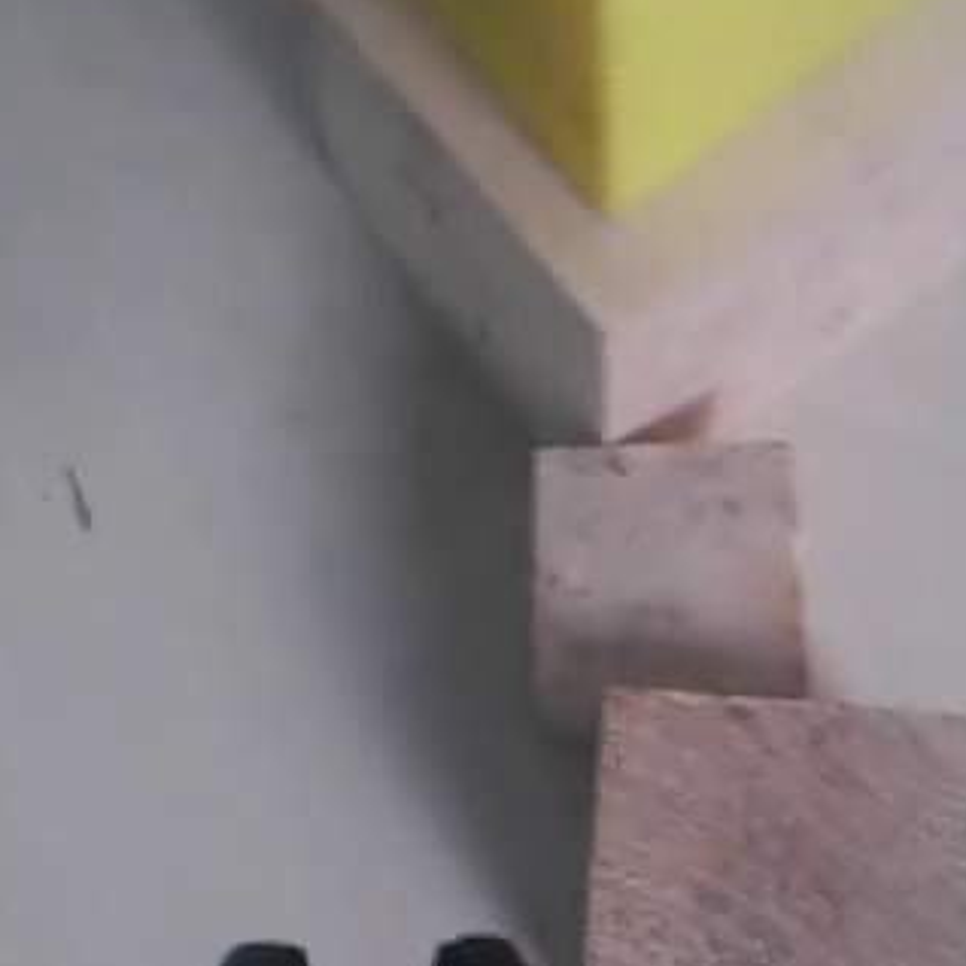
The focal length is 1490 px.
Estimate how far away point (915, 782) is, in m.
0.197
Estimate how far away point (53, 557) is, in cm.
28.1
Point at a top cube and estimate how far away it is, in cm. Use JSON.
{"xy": [624, 71], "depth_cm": 16.2}
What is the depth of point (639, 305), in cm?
19.1
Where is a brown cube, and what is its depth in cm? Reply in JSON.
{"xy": [779, 891], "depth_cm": 19.7}
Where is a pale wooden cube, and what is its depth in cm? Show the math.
Pixel: (666, 545)
Opposite edges: (537, 591), (801, 584)
Size in pixels = sqrt((801 - 537)**2 + (591 - 584)**2) = 264 px
Physical size ~ 3.8 cm
Depth = focal length * physical size / size in pixels = 1490 * 3.8 / 264 = 21.4 cm
